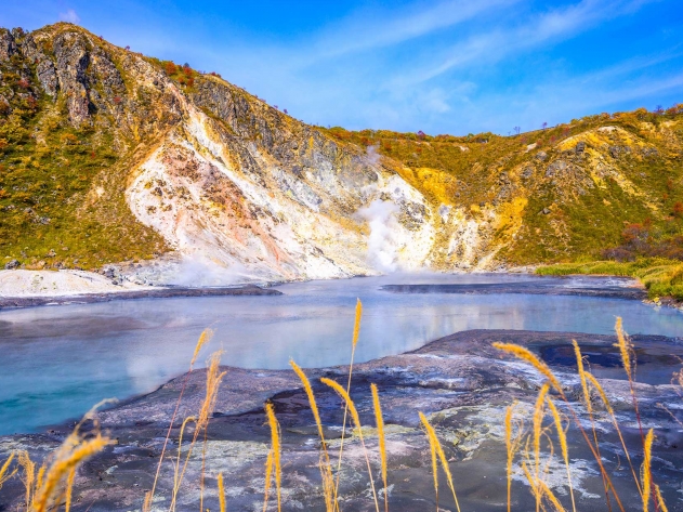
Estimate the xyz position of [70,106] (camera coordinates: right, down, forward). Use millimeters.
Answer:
(-28178, -15547, 50592)

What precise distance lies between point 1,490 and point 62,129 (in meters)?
52.3

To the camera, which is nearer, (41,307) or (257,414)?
(257,414)

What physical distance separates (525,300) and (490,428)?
23.7 meters

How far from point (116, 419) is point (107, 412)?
521 mm

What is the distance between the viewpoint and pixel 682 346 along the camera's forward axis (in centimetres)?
1500

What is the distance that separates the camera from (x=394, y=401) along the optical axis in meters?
9.59

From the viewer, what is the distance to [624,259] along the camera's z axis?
52.9m

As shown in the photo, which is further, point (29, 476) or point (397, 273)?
point (397, 273)

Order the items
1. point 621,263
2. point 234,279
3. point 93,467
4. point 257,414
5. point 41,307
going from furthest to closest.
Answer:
1. point 621,263
2. point 234,279
3. point 41,307
4. point 257,414
5. point 93,467

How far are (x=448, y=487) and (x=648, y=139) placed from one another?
84.2 meters

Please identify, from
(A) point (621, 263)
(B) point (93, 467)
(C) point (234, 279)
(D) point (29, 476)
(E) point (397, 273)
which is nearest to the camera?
(D) point (29, 476)

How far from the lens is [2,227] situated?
37.5m

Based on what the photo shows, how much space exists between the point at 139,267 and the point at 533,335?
30372 millimetres

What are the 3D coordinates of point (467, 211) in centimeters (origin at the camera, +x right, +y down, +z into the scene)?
(1731, -614, 6973)

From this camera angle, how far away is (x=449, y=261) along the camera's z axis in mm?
64819

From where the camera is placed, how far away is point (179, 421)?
836 cm

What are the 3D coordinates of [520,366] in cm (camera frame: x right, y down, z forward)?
(441, 274, 1254)

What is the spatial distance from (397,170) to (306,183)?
16.1 meters

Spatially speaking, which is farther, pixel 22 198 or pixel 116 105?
pixel 116 105

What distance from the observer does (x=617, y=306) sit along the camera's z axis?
85.6ft

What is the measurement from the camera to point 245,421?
863 centimetres

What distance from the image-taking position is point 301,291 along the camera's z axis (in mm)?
35998
